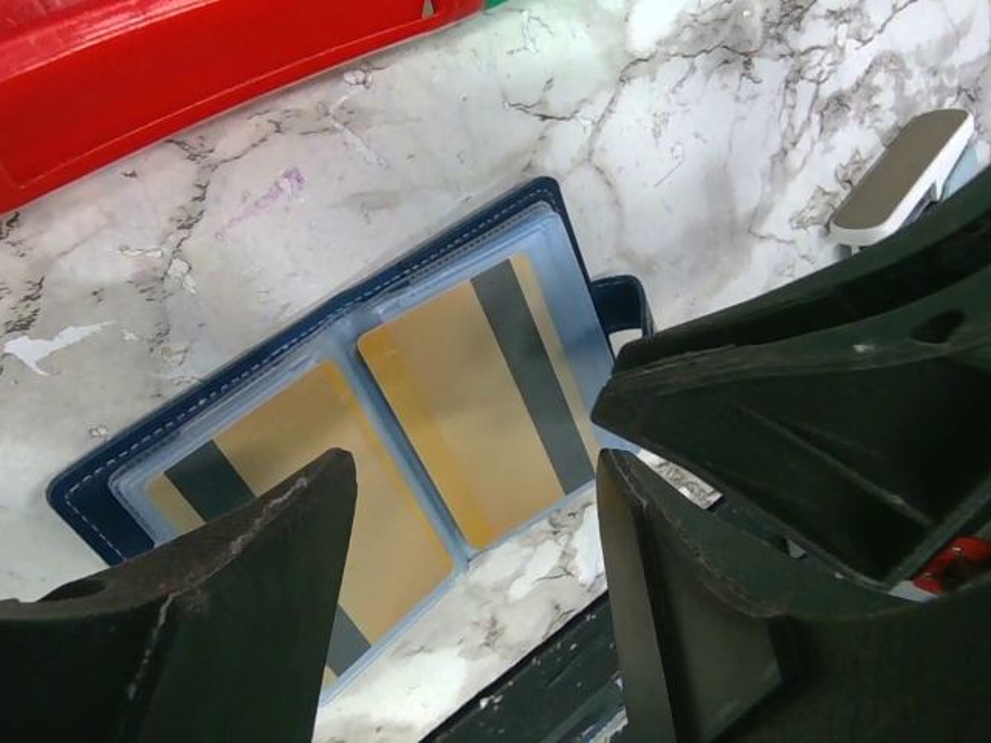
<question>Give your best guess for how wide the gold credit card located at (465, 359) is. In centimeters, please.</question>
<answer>5.4</answer>
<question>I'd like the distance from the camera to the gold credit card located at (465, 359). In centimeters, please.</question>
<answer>19.5</answer>
